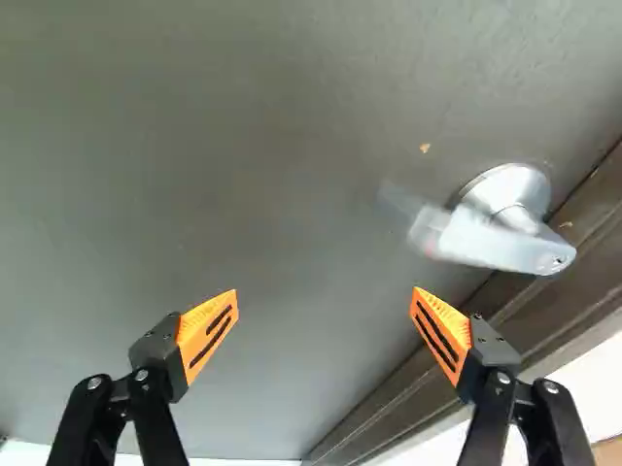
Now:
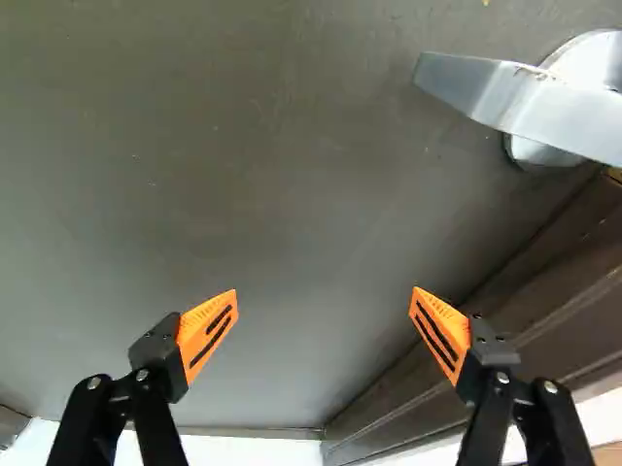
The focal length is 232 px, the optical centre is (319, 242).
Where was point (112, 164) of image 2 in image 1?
[170, 225]
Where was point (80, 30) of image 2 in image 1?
[169, 152]
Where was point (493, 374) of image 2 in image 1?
on the gripper
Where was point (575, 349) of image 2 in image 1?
hidden
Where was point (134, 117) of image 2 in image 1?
[193, 199]
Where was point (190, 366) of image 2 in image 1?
on the gripper
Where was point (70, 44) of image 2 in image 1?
[161, 159]
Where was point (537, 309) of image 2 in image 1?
hidden
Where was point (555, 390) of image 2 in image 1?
on the gripper
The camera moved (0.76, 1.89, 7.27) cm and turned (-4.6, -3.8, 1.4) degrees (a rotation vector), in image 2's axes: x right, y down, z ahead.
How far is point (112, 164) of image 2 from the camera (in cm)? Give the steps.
In image 1: (170, 225)
Lens distortion: small
Without the rotation = (170, 225) rotated by (4.6, 3.8, -1.4) degrees = (189, 211)
Shift in x = 189 - 112 = 77 px
Pixels from centre = 189 - 319 = -130 px
Depth = (focal length * move right - pixels from centre * move ahead) / shift = (232 * 0.76 - (-130) * 7.27) / 77 = (176.32 - (-945.1)) / 77 = 1121.42 / 77 = 14.6 cm
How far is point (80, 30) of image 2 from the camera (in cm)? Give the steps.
In image 1: (169, 152)
Lens distortion: too large to triangulate
Depth by eye: about 9.8 cm
